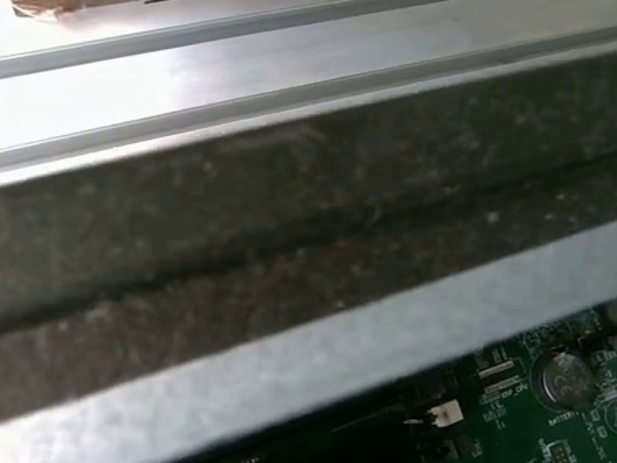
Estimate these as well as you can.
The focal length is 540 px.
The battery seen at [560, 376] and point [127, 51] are 21.2 cm apart.
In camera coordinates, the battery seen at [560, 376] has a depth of 19.3 cm.
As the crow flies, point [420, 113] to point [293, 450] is 15.3 cm.
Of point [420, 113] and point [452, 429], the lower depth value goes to point [420, 113].
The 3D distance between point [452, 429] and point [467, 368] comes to 2.3 cm.
